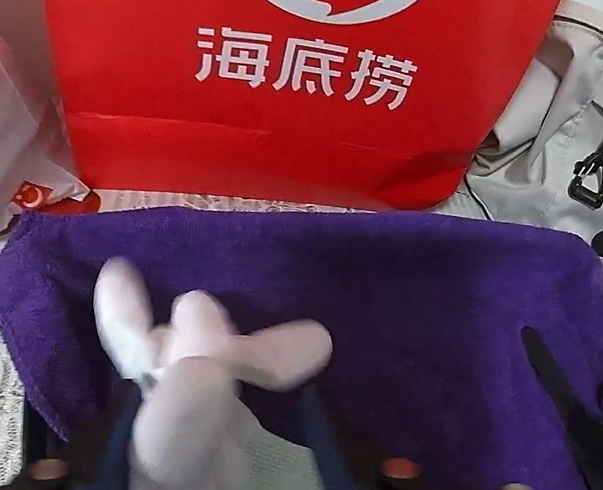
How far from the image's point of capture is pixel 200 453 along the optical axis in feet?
0.336

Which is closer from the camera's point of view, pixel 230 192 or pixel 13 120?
pixel 13 120

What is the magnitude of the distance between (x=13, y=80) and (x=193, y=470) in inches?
7.43

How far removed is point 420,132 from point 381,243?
0.199 ft

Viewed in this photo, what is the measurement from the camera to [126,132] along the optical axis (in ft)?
0.604

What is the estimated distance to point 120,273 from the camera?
5.83 inches

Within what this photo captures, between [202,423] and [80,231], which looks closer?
[202,423]

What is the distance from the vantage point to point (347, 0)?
0.143 meters

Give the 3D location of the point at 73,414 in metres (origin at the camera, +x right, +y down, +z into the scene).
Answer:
(-0.077, 0.058, 0.117)

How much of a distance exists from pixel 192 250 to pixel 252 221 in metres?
0.029

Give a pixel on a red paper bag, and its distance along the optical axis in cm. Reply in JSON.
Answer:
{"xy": [298, 6], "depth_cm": 14.3}

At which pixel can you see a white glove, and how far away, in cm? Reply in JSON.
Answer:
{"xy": [190, 423], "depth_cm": 10.1}

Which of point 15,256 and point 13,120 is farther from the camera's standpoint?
point 13,120

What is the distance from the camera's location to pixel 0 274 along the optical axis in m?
0.130

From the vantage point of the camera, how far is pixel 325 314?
7.67 inches

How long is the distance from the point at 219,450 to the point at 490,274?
0.631 ft

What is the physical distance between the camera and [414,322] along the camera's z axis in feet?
0.682

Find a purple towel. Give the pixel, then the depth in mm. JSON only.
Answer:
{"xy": [399, 302], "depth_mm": 211}

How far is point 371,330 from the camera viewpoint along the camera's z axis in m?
0.198

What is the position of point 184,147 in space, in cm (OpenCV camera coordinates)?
(-5.6, -4.9, 19.4)
